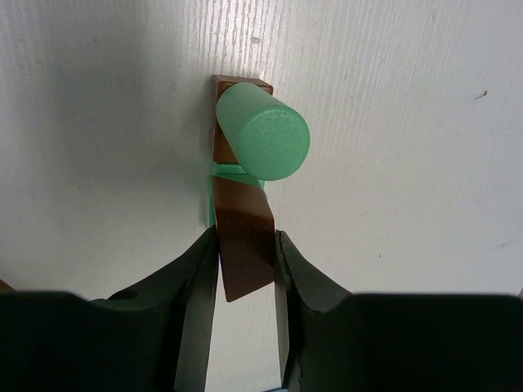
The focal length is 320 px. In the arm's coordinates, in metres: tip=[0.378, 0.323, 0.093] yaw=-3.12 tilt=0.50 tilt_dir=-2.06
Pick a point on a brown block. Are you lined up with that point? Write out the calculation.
Brown block: at (243, 214)
Spot straight below the gripper: (248, 236)
Offset right in the image: about -0.005 m
Offset up in the image: about 0.018 m
Image right, in the arm's axes = (cos(yaw), sin(yaw)) = (cos(-3.12), sin(-3.12)) = (-1.000, -0.022)
Image up, in the arm's axes = (-sin(yaw), cos(yaw)) = (0.022, -1.000)
Move = offset right * image right + offset up * image up = -0.005 * (-1.000, -0.022) + 0.018 * (0.022, -1.000) = (0.005, -0.018) m
New position = tip + move = (0.378, 0.323) + (0.005, -0.018) = (0.383, 0.305) m
Distance to move = sqrt(0.005^2 + (-0.018)^2) = 0.019 m
Lined up (within 0.02 m)? 0.019 < 0.02, so yes
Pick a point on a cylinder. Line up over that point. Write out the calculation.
Cylinder: at (265, 132)
Spot straight below the gripper: (248, 236)
Offset right in the image: about 0.004 m
Offset up in the image: about 0.052 m
Image right, in the arm's axes = (cos(yaw), sin(yaw)) = (cos(-3.12), sin(-3.12)) = (-1.000, -0.022)
Image up, in the arm's axes = (-sin(yaw), cos(yaw)) = (0.022, -1.000)
Move = offset right * image right + offset up * image up = 0.004 * (-1.000, -0.022) + 0.052 * (0.022, -1.000) = (-0.003, -0.052) m
New position = tip + move = (0.378, 0.323) + (-0.003, -0.052) = (0.375, 0.271) m
Distance to move = sqrt((-0.003)^2 + (-0.052)^2) = 0.052 m
Lined up before the move (within 0.02 m)? 0.052 >= 0.02, so no
